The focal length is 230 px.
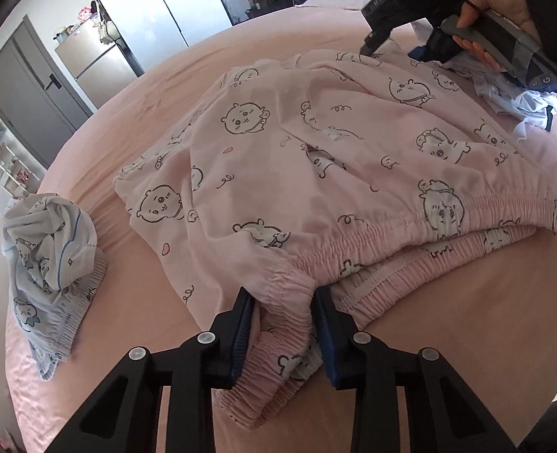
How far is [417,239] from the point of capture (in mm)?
101

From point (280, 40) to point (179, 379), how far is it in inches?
22.09

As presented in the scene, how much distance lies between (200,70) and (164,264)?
0.458m

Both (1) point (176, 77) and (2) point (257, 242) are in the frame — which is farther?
(1) point (176, 77)

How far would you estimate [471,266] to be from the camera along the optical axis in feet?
0.313

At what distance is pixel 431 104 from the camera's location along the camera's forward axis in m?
0.136

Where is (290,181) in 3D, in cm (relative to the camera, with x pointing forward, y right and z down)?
(13.6, 0.7, -2.7)

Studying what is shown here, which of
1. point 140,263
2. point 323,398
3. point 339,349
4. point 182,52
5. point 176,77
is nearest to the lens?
point 339,349

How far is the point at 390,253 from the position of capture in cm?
10.4

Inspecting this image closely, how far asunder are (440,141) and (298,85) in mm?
128

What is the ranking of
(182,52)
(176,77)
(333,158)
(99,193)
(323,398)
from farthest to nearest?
(182,52) → (176,77) → (99,193) → (333,158) → (323,398)

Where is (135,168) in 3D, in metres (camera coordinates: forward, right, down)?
(0.232, -0.168, -0.069)

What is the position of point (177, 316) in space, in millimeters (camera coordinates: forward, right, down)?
(131, -65, 57)

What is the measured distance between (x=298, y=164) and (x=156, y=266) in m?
0.125

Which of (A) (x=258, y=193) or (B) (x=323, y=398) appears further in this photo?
(A) (x=258, y=193)

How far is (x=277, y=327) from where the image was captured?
0.330ft

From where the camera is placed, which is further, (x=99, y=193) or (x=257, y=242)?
(x=99, y=193)

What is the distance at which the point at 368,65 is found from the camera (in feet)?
0.571

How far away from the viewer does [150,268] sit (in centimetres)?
15.7

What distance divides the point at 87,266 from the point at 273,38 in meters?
0.562

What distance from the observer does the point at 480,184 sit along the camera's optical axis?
97mm

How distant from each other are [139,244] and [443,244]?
8.59 inches

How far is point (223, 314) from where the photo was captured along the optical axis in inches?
3.50
